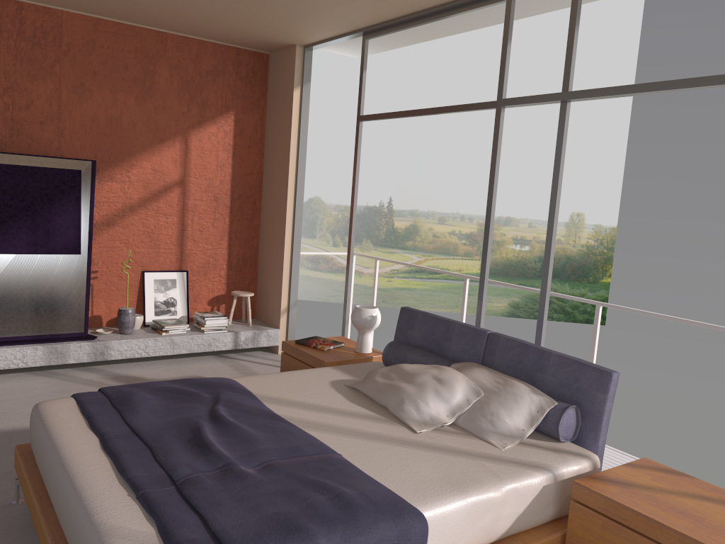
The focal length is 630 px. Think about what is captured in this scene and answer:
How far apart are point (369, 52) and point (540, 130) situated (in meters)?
17.5

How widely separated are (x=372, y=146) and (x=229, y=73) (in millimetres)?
16783

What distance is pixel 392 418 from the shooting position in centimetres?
329

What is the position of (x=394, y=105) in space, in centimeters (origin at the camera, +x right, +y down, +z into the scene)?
(114, -604, 2276)

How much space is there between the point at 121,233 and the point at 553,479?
15.6ft

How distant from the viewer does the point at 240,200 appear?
6740 mm

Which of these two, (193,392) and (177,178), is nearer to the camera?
(193,392)

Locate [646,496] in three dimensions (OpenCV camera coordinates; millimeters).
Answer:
(1170, 927, 2591)

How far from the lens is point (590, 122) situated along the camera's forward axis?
22324 mm

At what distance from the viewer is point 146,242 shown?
245 inches

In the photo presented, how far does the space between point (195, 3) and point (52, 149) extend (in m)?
1.88

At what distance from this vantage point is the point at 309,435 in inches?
116

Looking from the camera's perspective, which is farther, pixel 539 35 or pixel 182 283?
pixel 539 35

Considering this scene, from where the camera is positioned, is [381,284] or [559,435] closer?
[559,435]

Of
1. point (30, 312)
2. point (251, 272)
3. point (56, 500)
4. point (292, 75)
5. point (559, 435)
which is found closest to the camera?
point (56, 500)

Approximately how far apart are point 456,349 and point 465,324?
0.55 feet

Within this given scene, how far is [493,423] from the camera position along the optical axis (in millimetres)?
3124

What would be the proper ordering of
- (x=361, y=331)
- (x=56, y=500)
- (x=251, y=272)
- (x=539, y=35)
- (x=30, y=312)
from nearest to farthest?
(x=56, y=500), (x=361, y=331), (x=30, y=312), (x=251, y=272), (x=539, y=35)

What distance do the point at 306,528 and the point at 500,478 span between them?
97 cm

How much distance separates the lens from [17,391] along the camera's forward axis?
4.92m

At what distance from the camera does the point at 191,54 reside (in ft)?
20.4

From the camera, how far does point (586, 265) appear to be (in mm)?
22896

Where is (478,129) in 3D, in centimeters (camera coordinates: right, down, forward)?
(420, -514, 2264)
